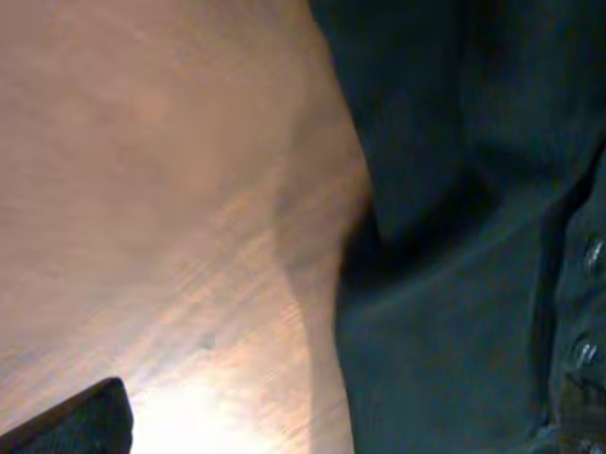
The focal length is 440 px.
fingertip-to-dark shirt fabric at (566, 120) displacement: Right 8.5 centimeters, then up 4.1 centimeters, then forward 10.2 centimeters.
